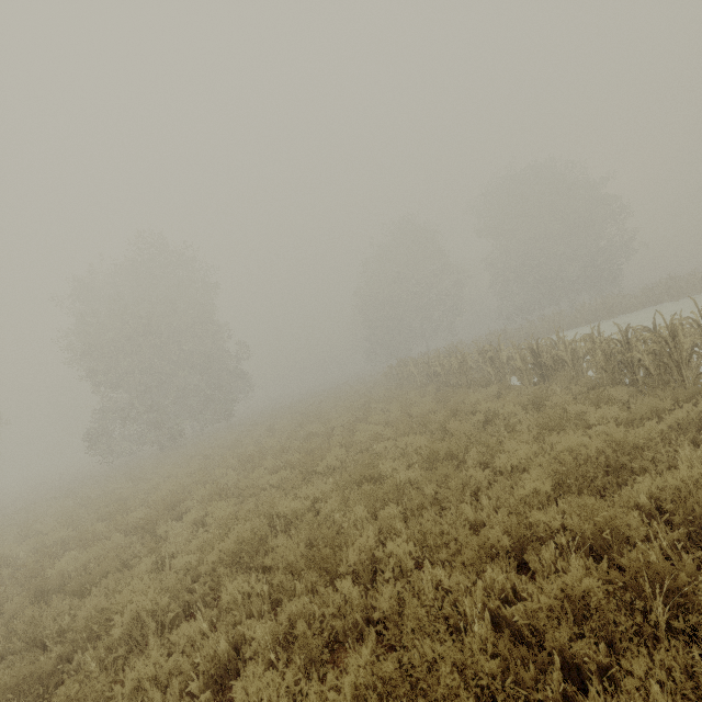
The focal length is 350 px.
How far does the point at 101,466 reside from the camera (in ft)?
99.5

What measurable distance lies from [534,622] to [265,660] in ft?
8.45

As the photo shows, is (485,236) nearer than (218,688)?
No

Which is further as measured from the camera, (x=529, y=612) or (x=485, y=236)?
(x=485, y=236)

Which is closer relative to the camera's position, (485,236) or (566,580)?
(566,580)

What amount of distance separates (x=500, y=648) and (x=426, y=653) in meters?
0.62

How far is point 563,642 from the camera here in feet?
8.95

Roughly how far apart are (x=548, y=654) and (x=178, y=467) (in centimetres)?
1607

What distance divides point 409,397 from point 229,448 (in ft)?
33.3

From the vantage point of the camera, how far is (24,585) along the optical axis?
7871 millimetres

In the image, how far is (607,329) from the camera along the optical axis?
80.0 feet

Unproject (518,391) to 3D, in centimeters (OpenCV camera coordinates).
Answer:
(522, 125, 1095)

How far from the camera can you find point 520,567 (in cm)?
410

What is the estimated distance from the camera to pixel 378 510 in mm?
5887

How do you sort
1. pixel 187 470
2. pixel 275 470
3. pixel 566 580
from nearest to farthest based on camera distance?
pixel 566 580, pixel 275 470, pixel 187 470

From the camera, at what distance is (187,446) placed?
957 inches

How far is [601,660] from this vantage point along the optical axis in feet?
8.66

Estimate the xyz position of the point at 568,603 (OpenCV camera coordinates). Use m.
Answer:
(1.81, 2.10, 2.92)

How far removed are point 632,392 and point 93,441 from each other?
2903 cm

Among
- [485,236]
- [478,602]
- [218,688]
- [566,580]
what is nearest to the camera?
[566,580]
